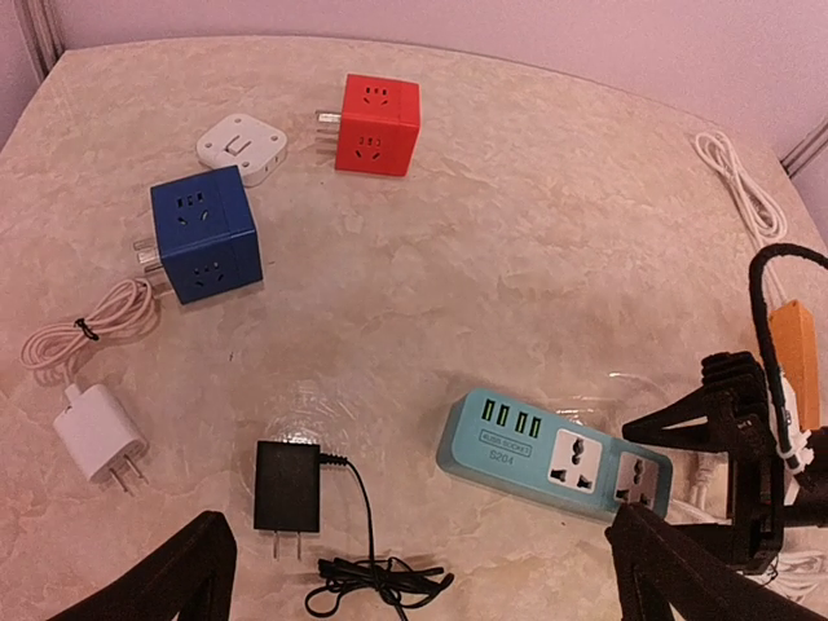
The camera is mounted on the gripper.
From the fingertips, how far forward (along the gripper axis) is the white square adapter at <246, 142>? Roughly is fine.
Estimated 29 cm.
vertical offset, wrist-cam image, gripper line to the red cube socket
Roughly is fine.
Just 8 cm up.
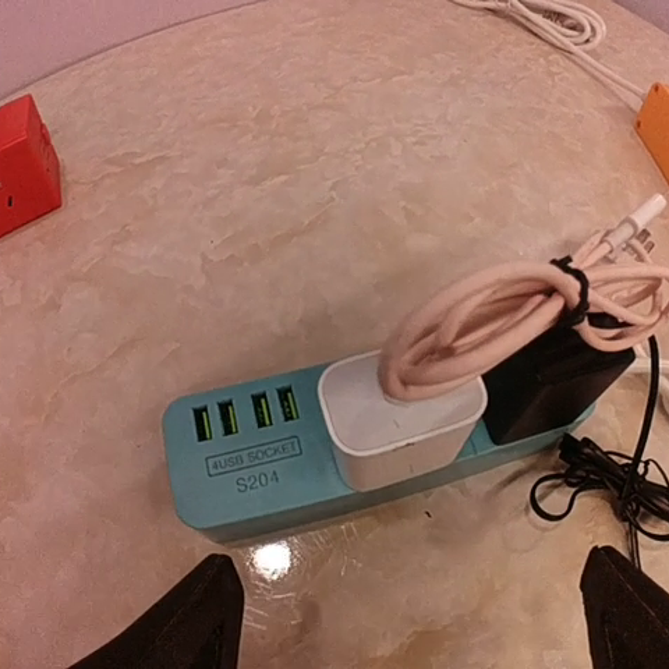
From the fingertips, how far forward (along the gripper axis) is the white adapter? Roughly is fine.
Estimated 4 cm.
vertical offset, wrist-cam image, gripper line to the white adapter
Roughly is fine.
Just 1 cm up.
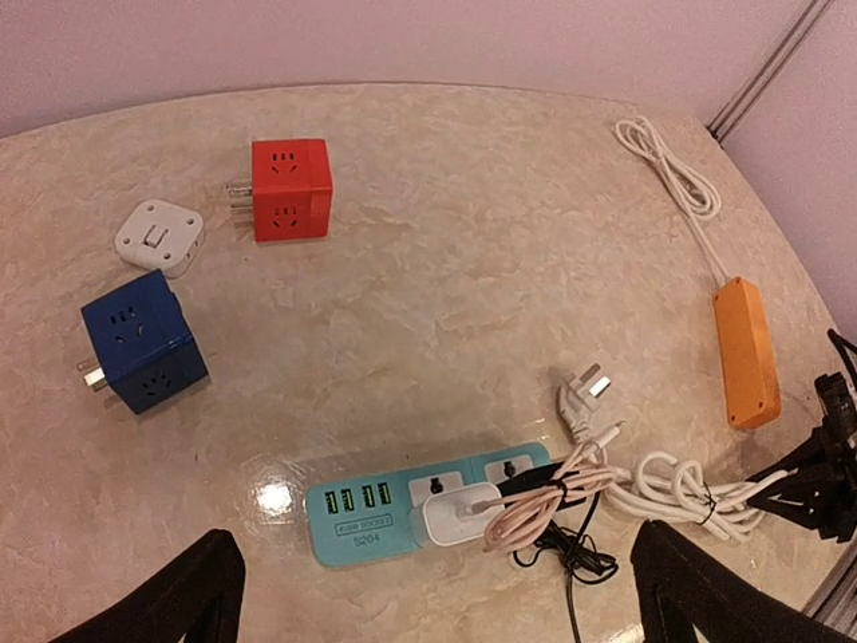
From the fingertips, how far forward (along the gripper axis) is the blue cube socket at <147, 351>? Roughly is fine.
Estimated 14 cm.
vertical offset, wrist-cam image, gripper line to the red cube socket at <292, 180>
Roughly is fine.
Just 4 cm up.
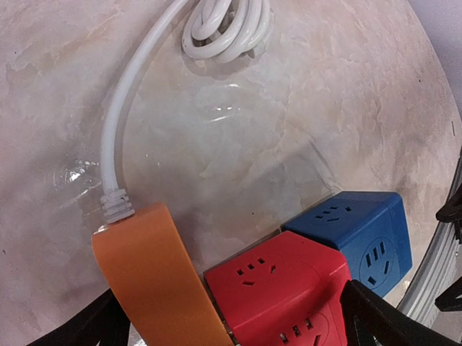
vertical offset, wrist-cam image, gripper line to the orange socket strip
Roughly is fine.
Just 2 cm up.
